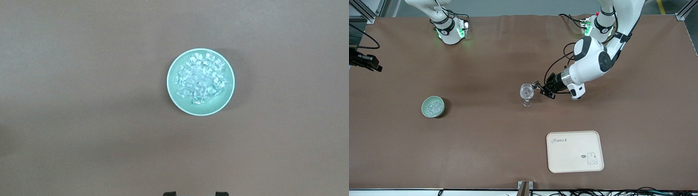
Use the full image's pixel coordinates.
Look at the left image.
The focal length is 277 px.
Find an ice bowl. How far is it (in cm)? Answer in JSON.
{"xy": [200, 81], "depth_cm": 57.2}
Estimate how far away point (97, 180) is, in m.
0.644
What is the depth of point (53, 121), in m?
0.614
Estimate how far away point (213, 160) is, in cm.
63.4
